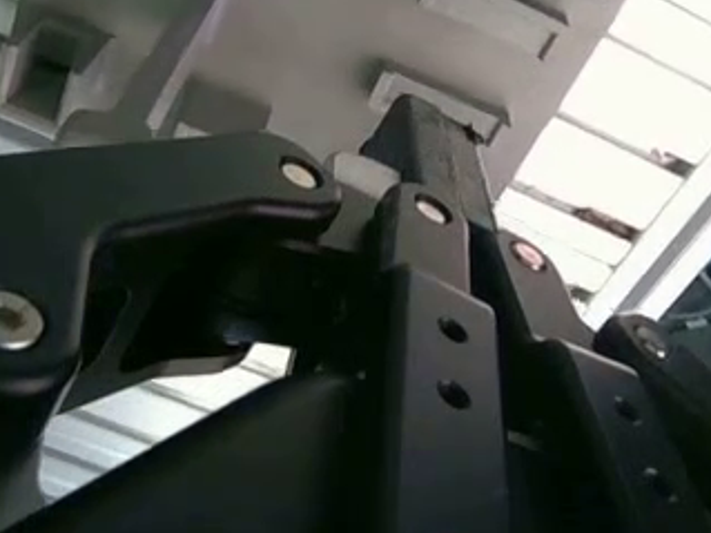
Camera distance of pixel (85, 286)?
8.4 centimetres
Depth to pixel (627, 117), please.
37.1 centimetres
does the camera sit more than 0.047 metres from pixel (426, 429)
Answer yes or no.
yes
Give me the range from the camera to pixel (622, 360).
12.1 centimetres
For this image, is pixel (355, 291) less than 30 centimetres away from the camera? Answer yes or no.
yes
